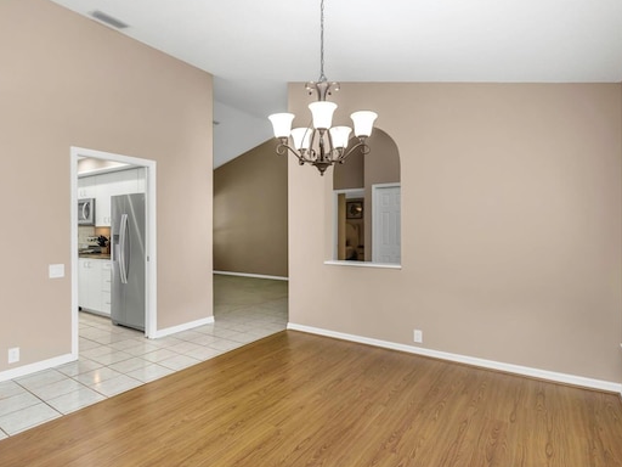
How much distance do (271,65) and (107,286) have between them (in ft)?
12.5

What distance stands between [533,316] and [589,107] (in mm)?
1976

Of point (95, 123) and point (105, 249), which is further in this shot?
point (105, 249)

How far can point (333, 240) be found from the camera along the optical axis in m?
5.03

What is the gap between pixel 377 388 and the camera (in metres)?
3.38

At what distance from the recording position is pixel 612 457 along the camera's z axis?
2442 millimetres

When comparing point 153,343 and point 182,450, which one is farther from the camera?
point 153,343

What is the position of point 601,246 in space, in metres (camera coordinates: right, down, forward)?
(2.58, 0.11, 3.44)

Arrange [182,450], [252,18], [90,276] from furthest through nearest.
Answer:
[90,276], [252,18], [182,450]

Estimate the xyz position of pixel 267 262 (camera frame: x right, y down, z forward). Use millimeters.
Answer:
(-1197, 786, 10481)

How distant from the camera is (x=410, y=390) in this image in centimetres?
334

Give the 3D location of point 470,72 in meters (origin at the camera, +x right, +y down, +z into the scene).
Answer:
(1.54, -1.56, 3.71)

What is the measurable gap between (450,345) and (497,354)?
45 centimetres

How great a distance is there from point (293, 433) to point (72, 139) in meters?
3.42

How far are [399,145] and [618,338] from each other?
272cm

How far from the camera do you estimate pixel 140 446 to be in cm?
242

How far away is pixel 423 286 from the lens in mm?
4209

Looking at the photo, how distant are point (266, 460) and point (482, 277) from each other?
8.94 ft

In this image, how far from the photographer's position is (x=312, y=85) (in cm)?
275

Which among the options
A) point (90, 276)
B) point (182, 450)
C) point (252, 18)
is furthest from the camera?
point (90, 276)

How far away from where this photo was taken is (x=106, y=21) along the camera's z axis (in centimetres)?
379

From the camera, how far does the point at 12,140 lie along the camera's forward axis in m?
3.29
